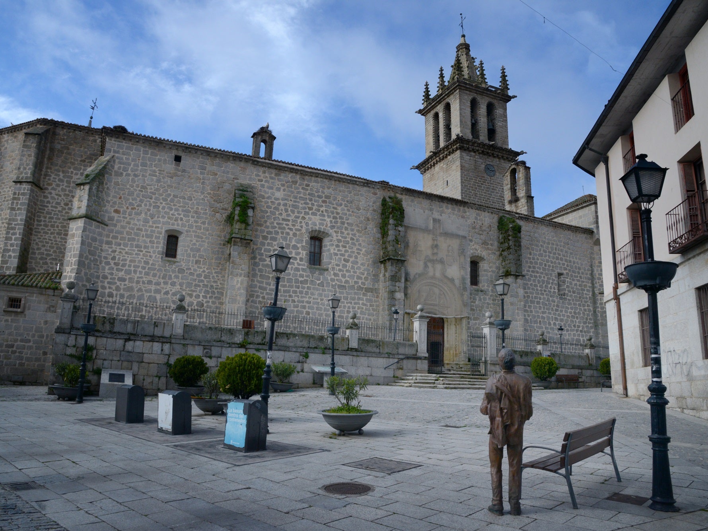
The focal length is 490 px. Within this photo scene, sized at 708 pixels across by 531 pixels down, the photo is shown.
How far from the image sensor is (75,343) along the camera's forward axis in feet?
47.3

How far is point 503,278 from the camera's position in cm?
2563

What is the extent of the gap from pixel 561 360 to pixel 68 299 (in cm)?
1822

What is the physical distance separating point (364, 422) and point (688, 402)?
23.9 feet

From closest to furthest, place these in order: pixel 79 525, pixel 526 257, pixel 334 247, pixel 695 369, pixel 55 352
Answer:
pixel 79 525, pixel 695 369, pixel 55 352, pixel 334 247, pixel 526 257

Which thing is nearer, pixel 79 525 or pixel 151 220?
pixel 79 525

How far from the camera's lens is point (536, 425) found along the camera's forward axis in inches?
384

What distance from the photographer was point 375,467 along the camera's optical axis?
593 centimetres

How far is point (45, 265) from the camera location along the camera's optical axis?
67.5 ft

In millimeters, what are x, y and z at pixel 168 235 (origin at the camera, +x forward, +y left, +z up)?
(20048, 7595, 1221)

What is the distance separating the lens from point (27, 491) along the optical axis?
15.0 feet

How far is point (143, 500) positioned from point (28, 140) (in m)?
21.5

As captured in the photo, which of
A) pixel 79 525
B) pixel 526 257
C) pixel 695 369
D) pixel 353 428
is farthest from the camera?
pixel 526 257

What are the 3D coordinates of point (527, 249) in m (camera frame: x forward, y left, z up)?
(27.19, -9.44, 0.89)

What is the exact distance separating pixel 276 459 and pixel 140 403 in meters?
4.48

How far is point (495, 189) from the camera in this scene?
113 ft

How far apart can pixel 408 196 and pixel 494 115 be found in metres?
16.1

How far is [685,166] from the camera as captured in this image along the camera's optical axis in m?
11.2

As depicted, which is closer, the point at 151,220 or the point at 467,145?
the point at 151,220

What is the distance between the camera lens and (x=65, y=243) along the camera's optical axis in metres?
21.1

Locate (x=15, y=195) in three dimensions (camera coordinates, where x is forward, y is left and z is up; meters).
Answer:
(20.23, 14.09, 2.92)

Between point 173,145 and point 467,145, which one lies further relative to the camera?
point 467,145

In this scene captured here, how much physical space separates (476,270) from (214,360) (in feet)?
50.1
